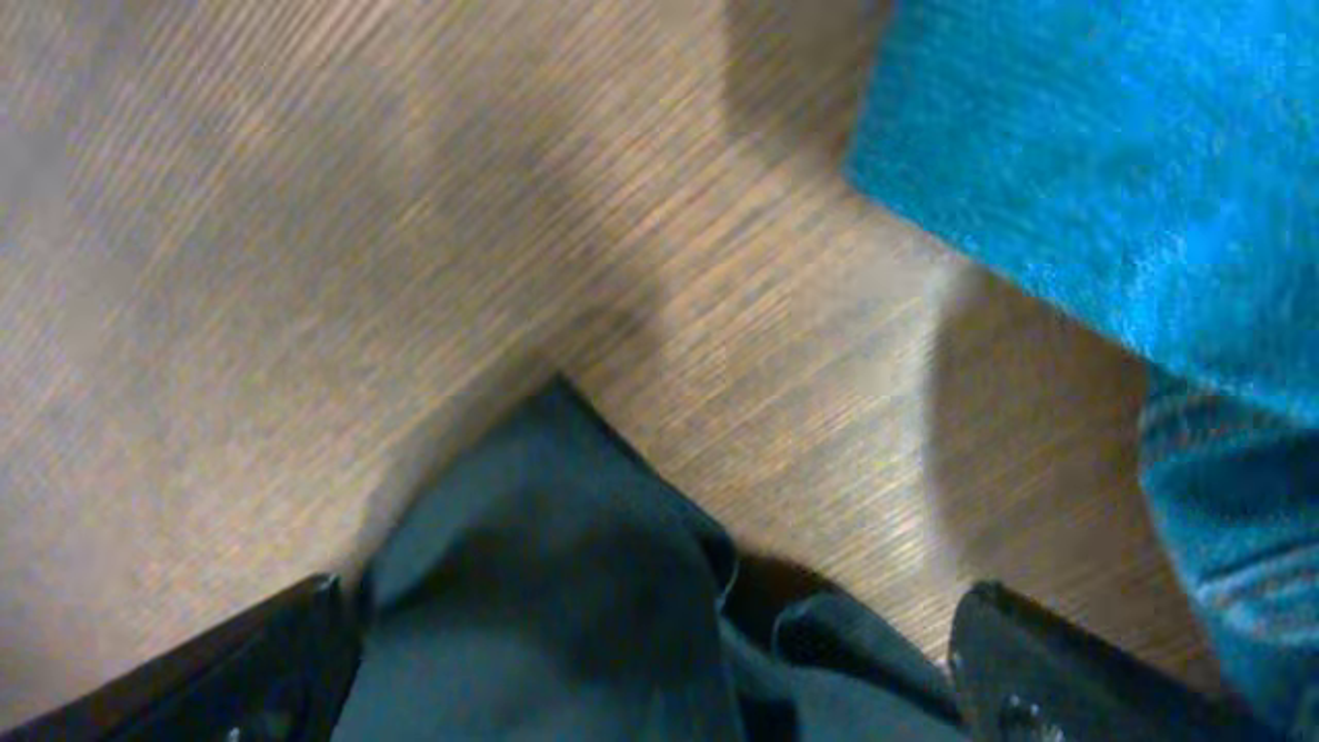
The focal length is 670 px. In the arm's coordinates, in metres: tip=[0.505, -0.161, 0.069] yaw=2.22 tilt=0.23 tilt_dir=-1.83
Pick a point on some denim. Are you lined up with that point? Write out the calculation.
Denim: at (1087, 137)
Where the gripper would land: (696, 438)
Gap right in the image ≈ 0.059 m
Gap up in the image ≈ 0.066 m
Image right, in the arm's axes = (cos(yaw), sin(yaw)) = (cos(2.22), sin(2.22)) = (-0.605, 0.797)
Image up, in the arm's axes = (-sin(yaw), cos(yaw)) = (-0.797, -0.605)
Move = gap right × image right + gap up × image up = 0.059 × (-0.605, 0.797) + 0.066 × (-0.797, -0.605) = (-0.088, 0.007) m
Goal = tip + move = (0.505, -0.161) + (-0.088, 0.007) = (0.417, -0.154) m
Distance to move = √((-0.088)² + 0.007²) = 0.088 m
Lined up (within 0.02 m)? 0.088 ≥ 0.02, so no
